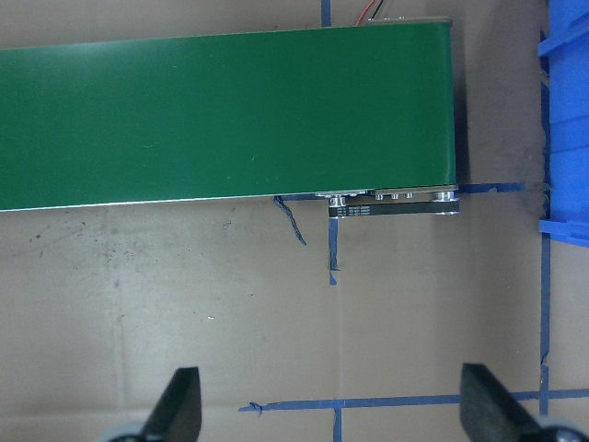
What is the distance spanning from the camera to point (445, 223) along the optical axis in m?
0.477

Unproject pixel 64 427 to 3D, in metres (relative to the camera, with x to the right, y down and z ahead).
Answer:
(-0.268, 0.239, 0.492)

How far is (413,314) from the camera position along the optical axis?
19.05 inches

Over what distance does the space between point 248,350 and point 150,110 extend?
0.908 ft

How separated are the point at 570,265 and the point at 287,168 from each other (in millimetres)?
341

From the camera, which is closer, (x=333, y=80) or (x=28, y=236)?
(x=333, y=80)

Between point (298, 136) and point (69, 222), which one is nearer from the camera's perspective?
point (298, 136)

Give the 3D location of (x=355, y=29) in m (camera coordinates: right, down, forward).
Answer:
(0.054, -0.175, 0.393)

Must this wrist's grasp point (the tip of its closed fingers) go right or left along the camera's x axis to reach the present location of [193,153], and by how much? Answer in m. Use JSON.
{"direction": "left", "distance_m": 0.108}

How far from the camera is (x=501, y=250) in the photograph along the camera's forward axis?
18.86 inches

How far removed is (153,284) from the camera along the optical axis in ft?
1.576

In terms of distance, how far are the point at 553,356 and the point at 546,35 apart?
1.177ft

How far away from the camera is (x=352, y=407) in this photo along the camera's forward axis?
492mm

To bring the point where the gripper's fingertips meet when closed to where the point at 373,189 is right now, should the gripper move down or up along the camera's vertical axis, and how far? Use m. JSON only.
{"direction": "up", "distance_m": 0.087}

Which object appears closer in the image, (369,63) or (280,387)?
(369,63)

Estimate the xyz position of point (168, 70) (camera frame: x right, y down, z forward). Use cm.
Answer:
(-11.8, -13.9, 39.6)

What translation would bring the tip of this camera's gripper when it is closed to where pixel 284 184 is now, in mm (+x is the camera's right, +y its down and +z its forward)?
(-23, -92, 240)

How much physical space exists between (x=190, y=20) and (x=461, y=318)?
0.444 m

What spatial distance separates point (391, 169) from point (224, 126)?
161 mm

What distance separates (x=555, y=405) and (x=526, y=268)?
0.166m

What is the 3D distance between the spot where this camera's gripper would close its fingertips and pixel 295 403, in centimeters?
36.4

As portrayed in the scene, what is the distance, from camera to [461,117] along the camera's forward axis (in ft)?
1.536

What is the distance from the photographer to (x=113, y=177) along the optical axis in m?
0.400

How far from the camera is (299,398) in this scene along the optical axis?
0.490 metres

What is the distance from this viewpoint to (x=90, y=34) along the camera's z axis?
1.512 ft
